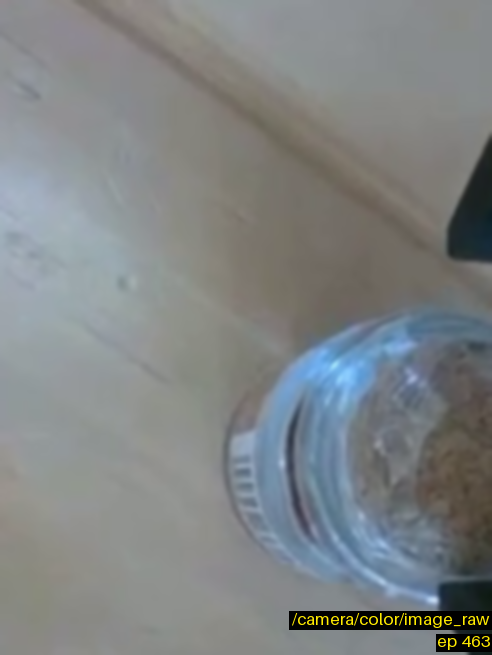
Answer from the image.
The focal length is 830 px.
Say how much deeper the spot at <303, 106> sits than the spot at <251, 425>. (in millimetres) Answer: 26mm.
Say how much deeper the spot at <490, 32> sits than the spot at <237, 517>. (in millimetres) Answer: 28mm.
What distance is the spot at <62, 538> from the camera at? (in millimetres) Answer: 138mm.
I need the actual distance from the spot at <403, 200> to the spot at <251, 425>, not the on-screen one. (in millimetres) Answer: 56mm.
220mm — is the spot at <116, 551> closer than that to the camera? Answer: Yes.
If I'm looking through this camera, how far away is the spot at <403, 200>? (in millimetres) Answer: 163mm.
